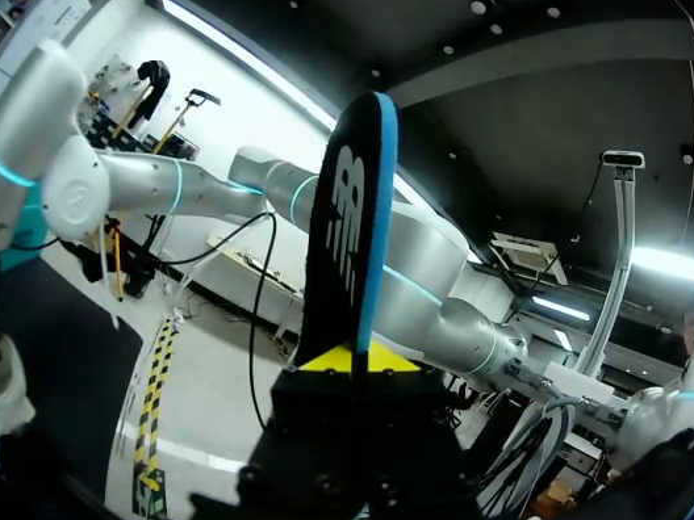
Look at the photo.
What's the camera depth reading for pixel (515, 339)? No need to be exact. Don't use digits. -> Forty-eight centimetres.
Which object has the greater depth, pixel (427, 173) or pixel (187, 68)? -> Pixel (427, 173).
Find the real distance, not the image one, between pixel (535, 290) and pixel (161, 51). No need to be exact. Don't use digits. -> Six hundred fifty-six centimetres.
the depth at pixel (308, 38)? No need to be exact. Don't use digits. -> Two hundred thirty-nine centimetres.
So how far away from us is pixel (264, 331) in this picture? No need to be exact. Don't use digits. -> Three hundred thirty centimetres.
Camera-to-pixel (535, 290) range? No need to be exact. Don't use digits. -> Four hundred two centimetres.
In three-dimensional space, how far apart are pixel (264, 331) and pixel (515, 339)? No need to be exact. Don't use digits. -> Three hundred twenty-three centimetres.
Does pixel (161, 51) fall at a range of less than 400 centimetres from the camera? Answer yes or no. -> Yes.
